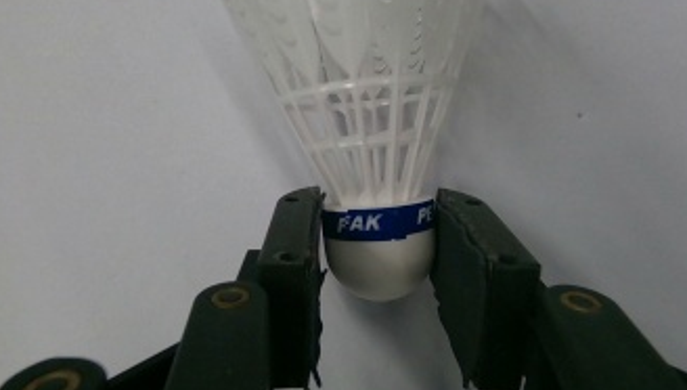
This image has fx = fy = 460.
can see the white feathered shuttlecock	True.
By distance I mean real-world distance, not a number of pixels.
point x=187, y=210–point x=399, y=357 distance	7 cm.
measured depth of point x=327, y=120	8 cm.
